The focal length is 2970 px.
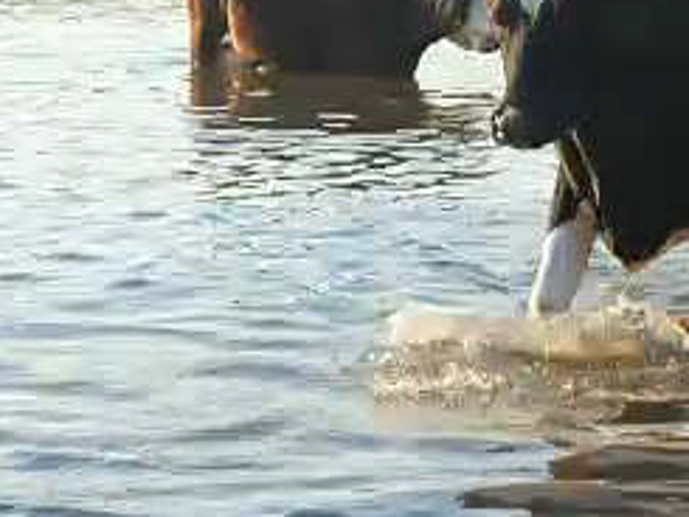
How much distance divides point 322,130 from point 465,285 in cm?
706

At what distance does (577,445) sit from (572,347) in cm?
150

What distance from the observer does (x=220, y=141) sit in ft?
61.3

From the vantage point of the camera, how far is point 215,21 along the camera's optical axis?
80.1 feet

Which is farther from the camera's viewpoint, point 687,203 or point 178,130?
point 178,130

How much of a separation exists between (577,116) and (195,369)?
5.48 feet

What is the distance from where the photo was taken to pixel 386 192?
15830mm

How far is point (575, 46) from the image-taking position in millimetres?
10179

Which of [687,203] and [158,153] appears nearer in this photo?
[687,203]

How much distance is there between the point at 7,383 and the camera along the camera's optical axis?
10376 millimetres

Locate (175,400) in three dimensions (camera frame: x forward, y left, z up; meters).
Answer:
(10.09, 0.57, -0.48)

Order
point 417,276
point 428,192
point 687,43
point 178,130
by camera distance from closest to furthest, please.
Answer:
1. point 687,43
2. point 417,276
3. point 428,192
4. point 178,130

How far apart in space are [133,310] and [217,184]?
14.3 feet

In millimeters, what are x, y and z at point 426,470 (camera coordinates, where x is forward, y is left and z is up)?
(8899, -244, -636)

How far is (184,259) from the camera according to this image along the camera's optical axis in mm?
13430

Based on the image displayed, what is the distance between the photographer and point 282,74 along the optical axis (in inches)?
928

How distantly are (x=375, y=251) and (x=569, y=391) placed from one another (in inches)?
137

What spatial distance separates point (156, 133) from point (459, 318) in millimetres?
8166

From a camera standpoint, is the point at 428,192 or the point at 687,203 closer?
the point at 687,203

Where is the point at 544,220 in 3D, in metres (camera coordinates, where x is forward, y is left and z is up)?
(14.63, -0.98, 0.19)

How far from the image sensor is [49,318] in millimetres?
11792

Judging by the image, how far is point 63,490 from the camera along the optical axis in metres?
8.65

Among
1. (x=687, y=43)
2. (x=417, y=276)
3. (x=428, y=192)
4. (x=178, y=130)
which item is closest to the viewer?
(x=687, y=43)
